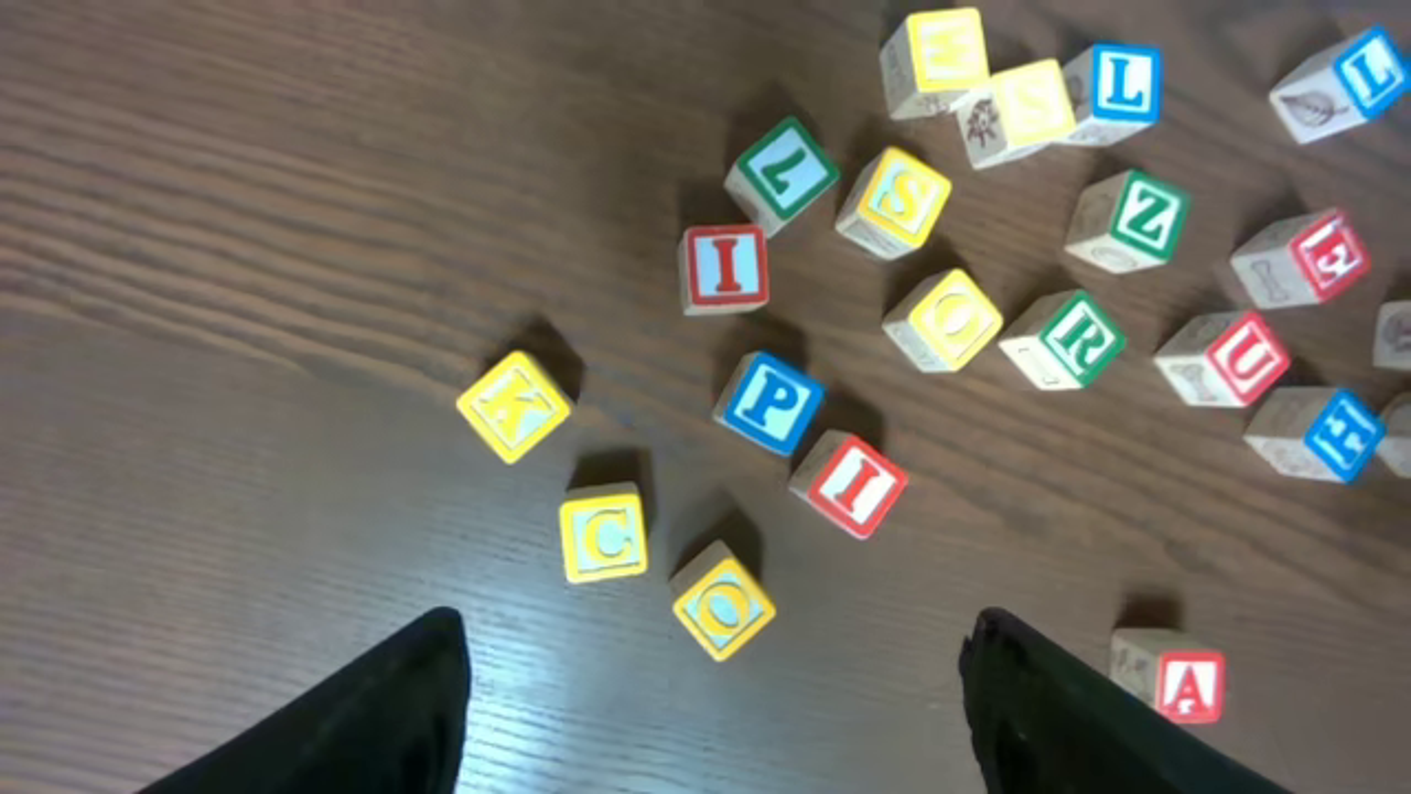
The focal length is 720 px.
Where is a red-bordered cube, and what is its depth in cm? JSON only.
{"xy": [845, 481], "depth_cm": 27.3}
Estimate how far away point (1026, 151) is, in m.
0.292
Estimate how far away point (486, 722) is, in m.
0.286
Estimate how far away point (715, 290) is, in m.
0.266
